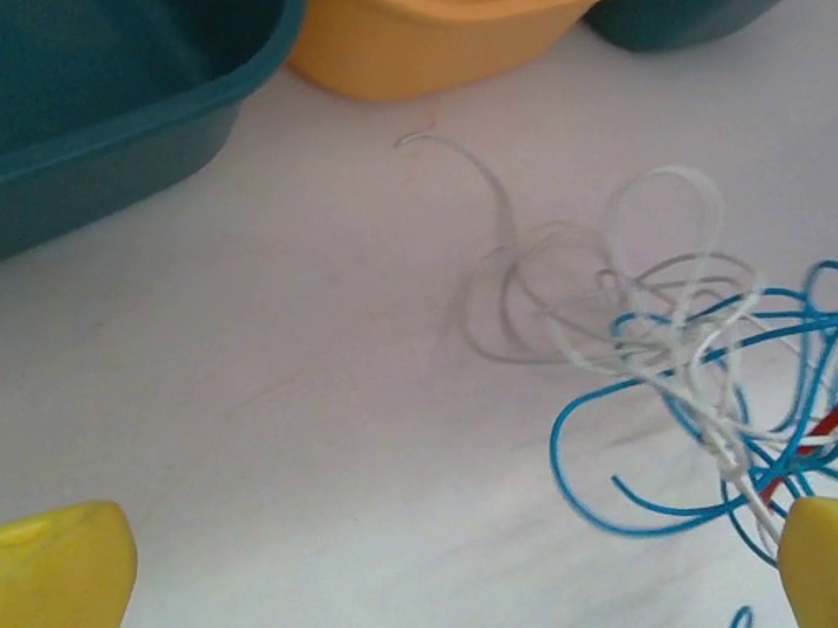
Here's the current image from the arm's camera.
To face the orange bin at pixel column 461, row 38 head-on, the hand should translate 3 millimetres right and 55 millimetres up.
The approach depth from the fingertips to the orange bin at pixel column 461, row 38 is about 158 millimetres.
